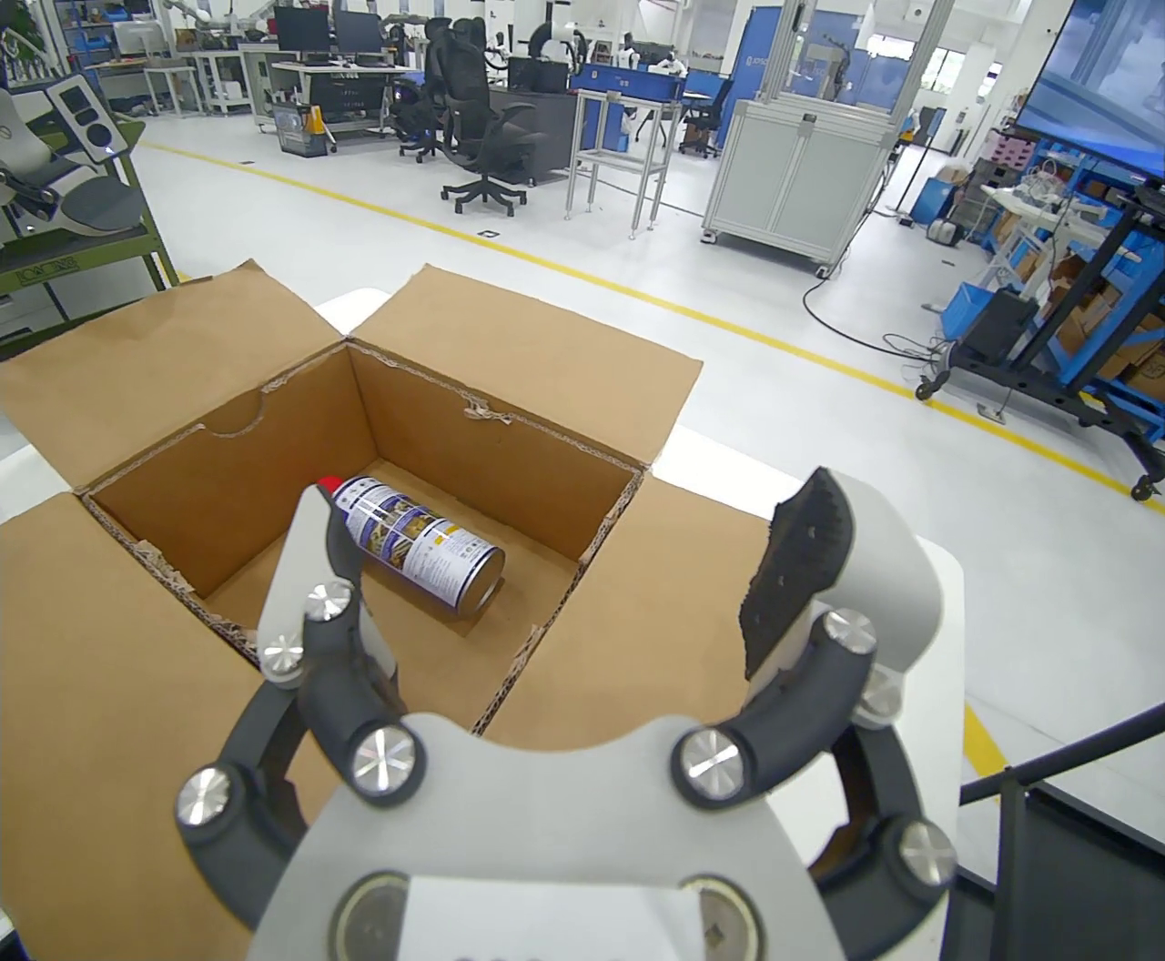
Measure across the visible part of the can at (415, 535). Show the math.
Actual span ≈ 5.8 cm
Edges: (394, 572), (431, 511)
Span in pixels = √((431 - 394)² + (572 - 511)²) = 71 px
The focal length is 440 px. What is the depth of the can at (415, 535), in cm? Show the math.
Depth = focal length × actual span / span in pixels = 440 × 5.8 / 71 = 35.9 cm
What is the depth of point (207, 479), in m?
0.34
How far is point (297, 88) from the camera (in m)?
3.78
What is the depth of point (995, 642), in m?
1.12
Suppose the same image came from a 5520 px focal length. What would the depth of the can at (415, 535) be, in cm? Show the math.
Depth = focal length × actual span / span in pixels = 5520 × 5.8 / 71 = 450.9 cm
